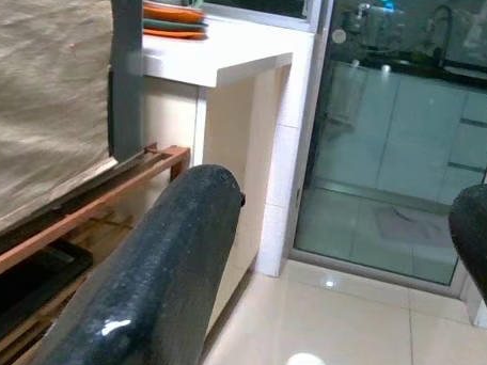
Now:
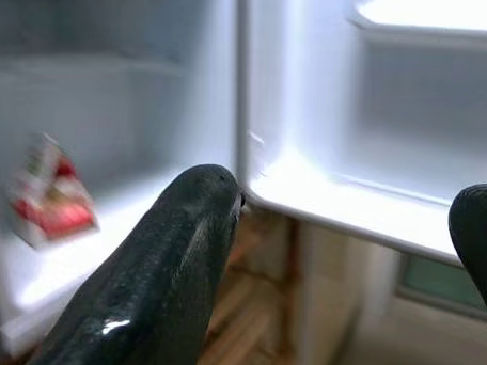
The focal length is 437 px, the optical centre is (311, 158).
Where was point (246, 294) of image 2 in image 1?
hidden
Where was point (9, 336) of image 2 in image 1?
out of view
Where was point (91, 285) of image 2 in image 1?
on the gripper
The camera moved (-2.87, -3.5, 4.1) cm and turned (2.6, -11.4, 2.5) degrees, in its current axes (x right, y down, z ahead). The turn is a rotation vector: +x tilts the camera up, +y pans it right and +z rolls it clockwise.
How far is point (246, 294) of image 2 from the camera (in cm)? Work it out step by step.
Match in image 1: hidden, so can't triangulate
Depth ≈ 72.5 cm
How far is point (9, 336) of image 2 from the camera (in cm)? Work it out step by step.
Match in image 1: out of view, so can't triangulate
Depth ≈ 35.2 cm
